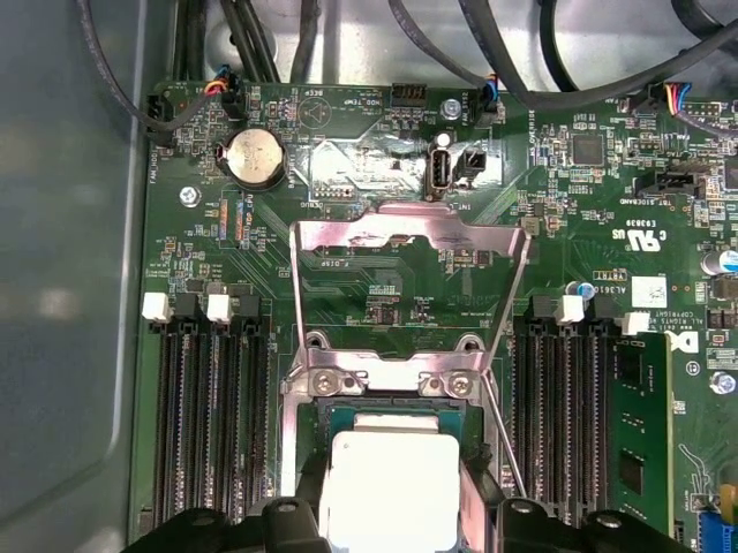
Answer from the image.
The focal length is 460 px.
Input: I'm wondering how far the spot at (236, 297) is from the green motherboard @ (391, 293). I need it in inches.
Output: 2.2
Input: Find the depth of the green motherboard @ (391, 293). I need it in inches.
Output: 6.6
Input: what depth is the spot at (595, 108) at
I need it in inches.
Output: 6.8
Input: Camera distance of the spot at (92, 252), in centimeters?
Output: 13.8
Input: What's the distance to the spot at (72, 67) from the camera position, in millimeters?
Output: 126
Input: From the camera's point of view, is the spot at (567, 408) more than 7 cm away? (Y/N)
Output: Y
